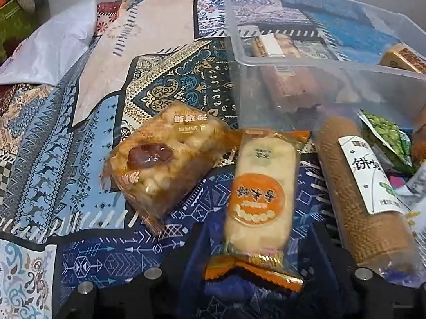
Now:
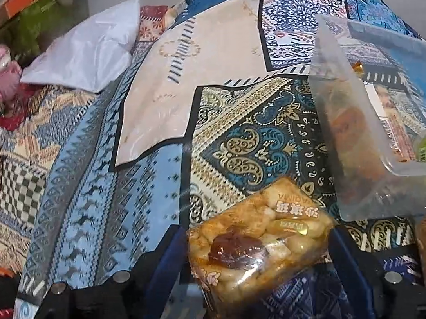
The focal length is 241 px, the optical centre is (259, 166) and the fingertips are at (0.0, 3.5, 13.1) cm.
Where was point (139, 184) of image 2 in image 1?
[87, 130]
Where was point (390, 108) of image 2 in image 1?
[289, 48]
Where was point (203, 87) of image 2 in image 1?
[139, 56]
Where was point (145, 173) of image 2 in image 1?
[91, 121]
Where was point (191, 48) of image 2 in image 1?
[134, 29]
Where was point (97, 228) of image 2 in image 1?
[56, 174]
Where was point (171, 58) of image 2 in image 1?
[117, 39]
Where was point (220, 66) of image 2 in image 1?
[156, 41]
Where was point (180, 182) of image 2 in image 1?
[114, 121]
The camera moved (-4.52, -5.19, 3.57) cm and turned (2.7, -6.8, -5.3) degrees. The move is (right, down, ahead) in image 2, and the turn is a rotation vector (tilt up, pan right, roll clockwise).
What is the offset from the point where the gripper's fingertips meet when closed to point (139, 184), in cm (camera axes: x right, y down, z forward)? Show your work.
Match in image 1: (87, 130)
Lens distortion: too large to triangulate
Depth ≈ 16.6 cm
Right of the camera ≈ -9.1 cm
Down from the camera ≈ 1.3 cm
From the fingertips = (right, down, depth) - fingertips = (-9.1, 1.3, 16.6) - (0.0, 3.5, 13.1) = (-9.1, -2.2, 3.5) cm
If I closed now, would that point be between the fingertips? no
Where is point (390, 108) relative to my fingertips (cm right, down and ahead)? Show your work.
Match in image 1: (289, 48)
Lens distortion: too large to triangulate
Depth ≈ 17.8 cm
Right of the camera ≈ 11.1 cm
Down from the camera ≈ -4.9 cm
From the fingertips = (right, down, depth) - fingertips = (11.1, -4.9, 17.8) - (0.0, 3.5, 13.1) = (11.1, -8.4, 4.7) cm
If I closed now, would that point be between the fingertips? no
